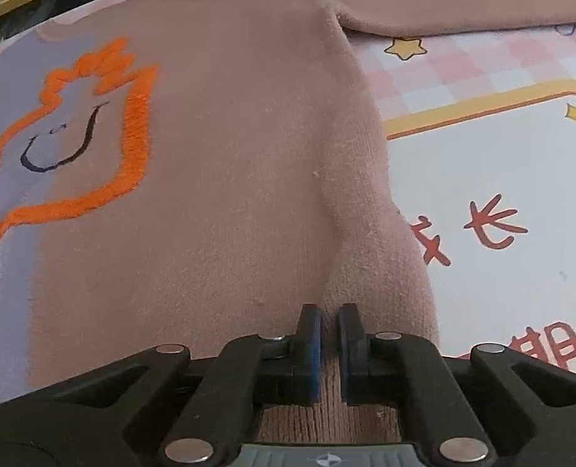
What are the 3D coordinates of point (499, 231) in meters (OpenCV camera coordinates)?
(0.087, 0.000, 0.179)

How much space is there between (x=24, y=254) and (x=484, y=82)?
0.265m

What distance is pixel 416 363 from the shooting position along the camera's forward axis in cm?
8.4

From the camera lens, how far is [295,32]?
0.277m

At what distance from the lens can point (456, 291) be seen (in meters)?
0.169

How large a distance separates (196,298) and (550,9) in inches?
11.21

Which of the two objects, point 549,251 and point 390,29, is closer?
point 549,251

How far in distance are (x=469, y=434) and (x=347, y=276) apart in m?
0.109

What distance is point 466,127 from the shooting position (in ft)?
0.706

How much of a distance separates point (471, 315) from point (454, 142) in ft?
0.296

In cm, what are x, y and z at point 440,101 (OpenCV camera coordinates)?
(8.0, -6.9, 23.0)

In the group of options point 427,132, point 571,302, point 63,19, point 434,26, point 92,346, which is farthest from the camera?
point 63,19

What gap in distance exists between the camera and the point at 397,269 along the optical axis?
0.163 m

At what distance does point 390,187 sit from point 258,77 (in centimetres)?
10.9

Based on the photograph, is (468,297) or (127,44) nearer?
(468,297)

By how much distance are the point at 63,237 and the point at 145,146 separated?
0.067 meters

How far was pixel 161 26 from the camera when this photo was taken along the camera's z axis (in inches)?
13.01

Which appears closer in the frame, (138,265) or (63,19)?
(138,265)

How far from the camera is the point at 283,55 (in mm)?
265

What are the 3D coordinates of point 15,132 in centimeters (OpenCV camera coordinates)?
(-19.7, -6.8, 28.9)

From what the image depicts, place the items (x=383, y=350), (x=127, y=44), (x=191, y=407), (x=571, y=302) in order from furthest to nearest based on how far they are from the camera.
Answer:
(x=127, y=44), (x=571, y=302), (x=383, y=350), (x=191, y=407)

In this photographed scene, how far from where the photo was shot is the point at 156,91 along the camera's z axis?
0.274 m

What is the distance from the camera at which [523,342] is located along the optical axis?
0.494ft
